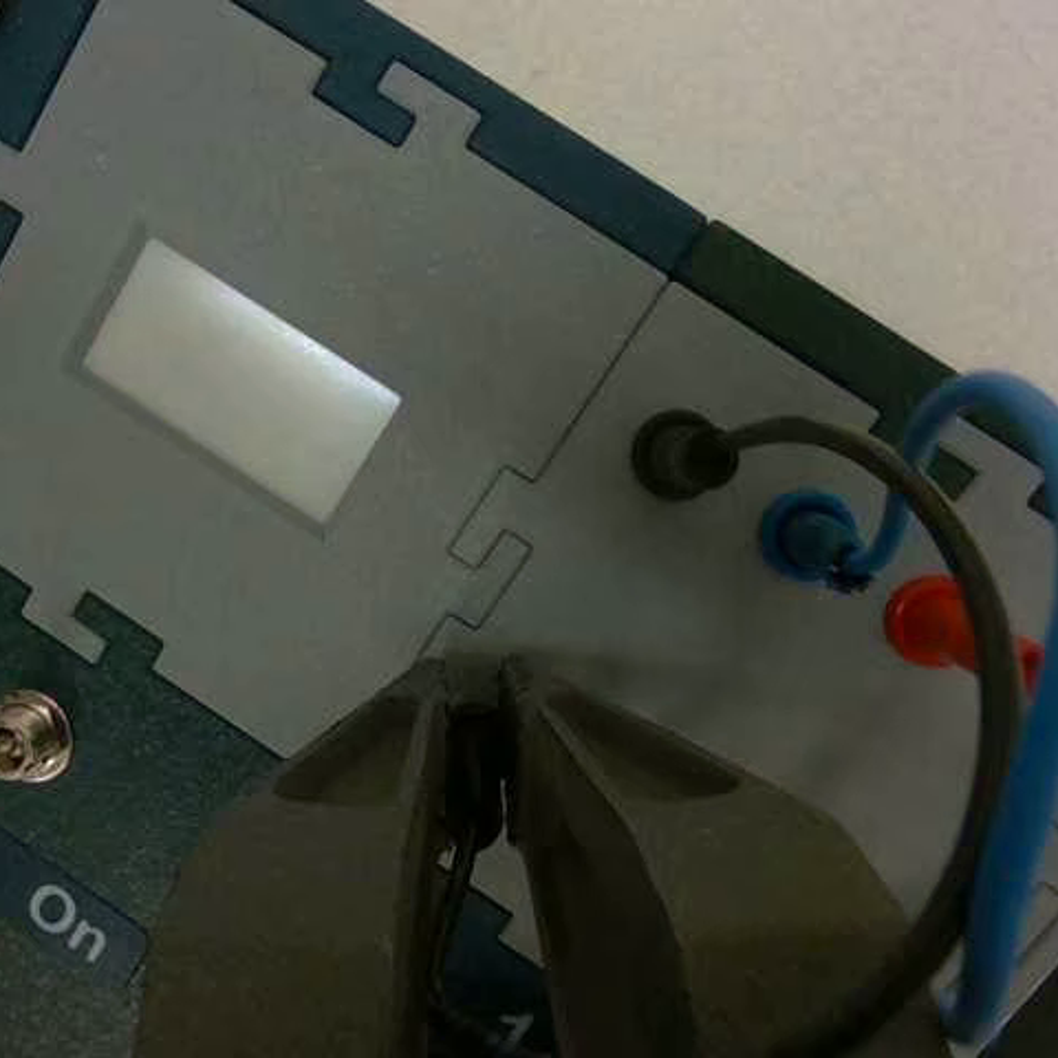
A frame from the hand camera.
Which side of the blue plug at (x=807, y=536), right or left, should a spoon go if it must sit between the blue plug at (x=807, y=536) and the white display at (x=245, y=382) in the picture?
(1) right
(2) left
(2) left
If I push the red plug at (x=933, y=624) from its right side, will it move away from the centre or toward the centre of the photo?
(1) toward the centre
(2) away from the centre
(1) toward the centre
Suppose the black socket at (x=679, y=457) and the white display at (x=245, y=382) swapped spots. In the image, which side of the white display at (x=245, y=382) would the black socket at (x=679, y=457) then be on: right or left?
(1) left
(2) right
(1) left
If this photo were rotated 180 degrees, would the blue plug at (x=807, y=536) end up right of centre?
(1) no
(2) yes
(1) no
A caption banner slides in from one edge of the photo. From which edge, top or bottom, must it come to cover the white display at (x=245, y=382) before the red plug at (x=933, y=624)?
(1) top
(2) bottom
(1) top
Trimming the picture from its right side, which would disappear sooner: the red plug at (x=933, y=624) or the black socket at (x=679, y=457)?
(1) the red plug
(2) the black socket
(1) the red plug
